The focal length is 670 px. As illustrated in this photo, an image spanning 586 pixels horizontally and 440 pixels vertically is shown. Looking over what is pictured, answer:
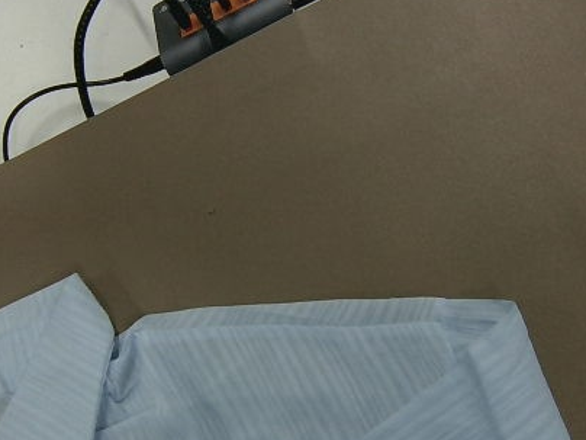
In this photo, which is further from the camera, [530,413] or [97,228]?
[97,228]

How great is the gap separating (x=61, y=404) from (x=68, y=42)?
0.971 feet

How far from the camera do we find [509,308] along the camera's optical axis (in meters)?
0.28

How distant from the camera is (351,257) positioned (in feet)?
1.03

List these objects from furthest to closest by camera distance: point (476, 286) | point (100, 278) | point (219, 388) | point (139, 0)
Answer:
point (139, 0), point (100, 278), point (219, 388), point (476, 286)

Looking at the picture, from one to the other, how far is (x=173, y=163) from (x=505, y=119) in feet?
0.55

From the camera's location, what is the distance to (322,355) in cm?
30.8

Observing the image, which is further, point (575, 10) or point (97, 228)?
point (97, 228)

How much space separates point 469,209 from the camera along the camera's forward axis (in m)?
0.30

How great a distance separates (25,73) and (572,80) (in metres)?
0.41

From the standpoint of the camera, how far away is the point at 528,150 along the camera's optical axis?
0.30 m

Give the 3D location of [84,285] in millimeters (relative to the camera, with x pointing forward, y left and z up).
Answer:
(344, 105, -33)

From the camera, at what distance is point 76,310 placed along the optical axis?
0.34m

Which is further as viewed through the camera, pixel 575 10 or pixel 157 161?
pixel 157 161

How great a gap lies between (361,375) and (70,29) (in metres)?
0.37

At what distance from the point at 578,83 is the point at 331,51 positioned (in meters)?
0.12

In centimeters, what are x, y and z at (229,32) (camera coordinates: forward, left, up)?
(43.6, 4.1, 12.2)

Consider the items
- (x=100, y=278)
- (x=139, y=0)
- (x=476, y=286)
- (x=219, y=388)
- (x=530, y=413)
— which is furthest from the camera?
(x=139, y=0)

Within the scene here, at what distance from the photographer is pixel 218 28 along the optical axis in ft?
1.35

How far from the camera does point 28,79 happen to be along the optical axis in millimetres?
523

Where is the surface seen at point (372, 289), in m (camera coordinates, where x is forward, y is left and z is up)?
(0.308, -0.036, -0.032)

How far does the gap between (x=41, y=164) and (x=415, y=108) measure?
205 mm

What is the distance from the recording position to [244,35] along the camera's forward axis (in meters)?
0.44
